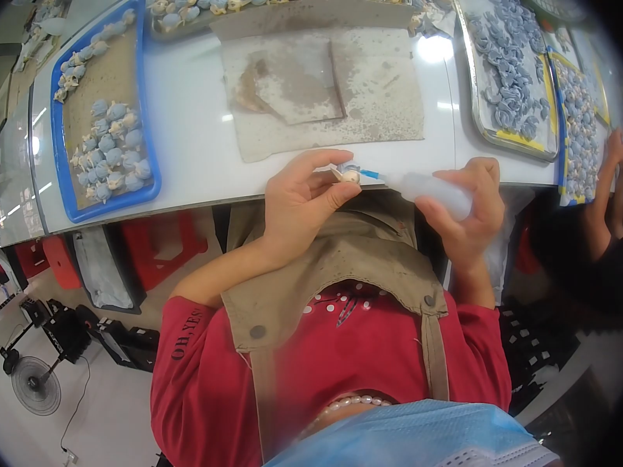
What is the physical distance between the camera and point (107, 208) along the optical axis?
0.846 feet

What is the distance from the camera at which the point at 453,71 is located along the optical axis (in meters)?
0.227

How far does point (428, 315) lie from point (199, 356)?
222 mm

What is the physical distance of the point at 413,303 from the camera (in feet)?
0.688

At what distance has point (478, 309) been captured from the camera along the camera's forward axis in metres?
0.268

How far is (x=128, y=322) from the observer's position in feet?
4.514

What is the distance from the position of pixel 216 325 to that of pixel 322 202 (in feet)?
0.540

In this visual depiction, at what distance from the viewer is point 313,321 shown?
0.209 meters

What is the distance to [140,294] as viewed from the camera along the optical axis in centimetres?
66.6

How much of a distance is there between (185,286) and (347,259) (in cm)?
22.8

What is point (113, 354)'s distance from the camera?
1451mm

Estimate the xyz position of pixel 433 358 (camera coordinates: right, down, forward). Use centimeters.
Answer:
(11.5, 11.4, 17.7)

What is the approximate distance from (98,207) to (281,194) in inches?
11.83

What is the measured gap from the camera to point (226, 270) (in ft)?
0.896

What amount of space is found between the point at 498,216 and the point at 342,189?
149 millimetres

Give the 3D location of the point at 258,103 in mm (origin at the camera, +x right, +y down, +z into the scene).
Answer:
(-59, -150, 241)

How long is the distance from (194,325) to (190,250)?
0.817 metres

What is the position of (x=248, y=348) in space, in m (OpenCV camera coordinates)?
(-0.051, 0.095, 0.176)
